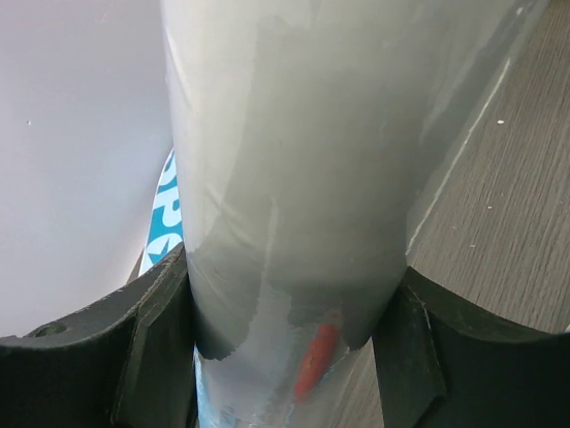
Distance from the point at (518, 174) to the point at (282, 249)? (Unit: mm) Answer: 305 mm.
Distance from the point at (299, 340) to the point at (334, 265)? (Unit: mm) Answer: 28 mm.
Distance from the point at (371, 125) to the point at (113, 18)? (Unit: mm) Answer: 702 mm.
